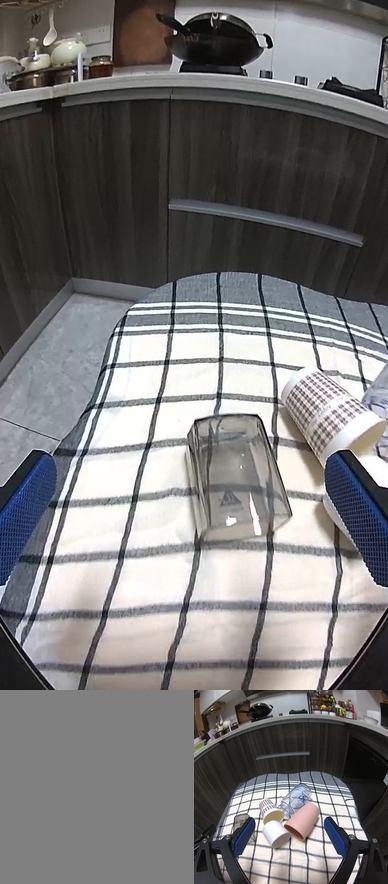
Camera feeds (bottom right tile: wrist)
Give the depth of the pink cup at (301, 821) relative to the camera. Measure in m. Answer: 0.230 m.
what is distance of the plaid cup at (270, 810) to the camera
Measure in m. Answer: 0.265 m.
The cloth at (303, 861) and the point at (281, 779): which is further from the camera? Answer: The point at (281, 779).
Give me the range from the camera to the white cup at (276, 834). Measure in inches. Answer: 8.3 in.
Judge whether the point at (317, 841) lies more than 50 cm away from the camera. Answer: No.
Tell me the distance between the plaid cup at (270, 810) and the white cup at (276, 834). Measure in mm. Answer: 77 mm.
